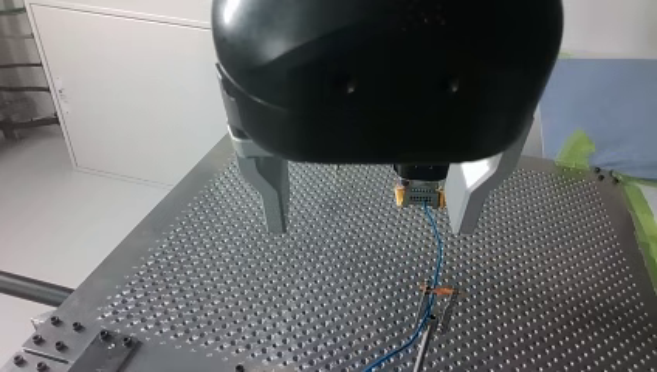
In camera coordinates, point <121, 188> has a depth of 79 inches.
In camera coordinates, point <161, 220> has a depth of 30 inches.
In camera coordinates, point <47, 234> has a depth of 69 inches.
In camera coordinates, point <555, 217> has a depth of 33 inches.
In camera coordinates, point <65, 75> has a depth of 70 inches.
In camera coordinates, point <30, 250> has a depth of 66 inches.
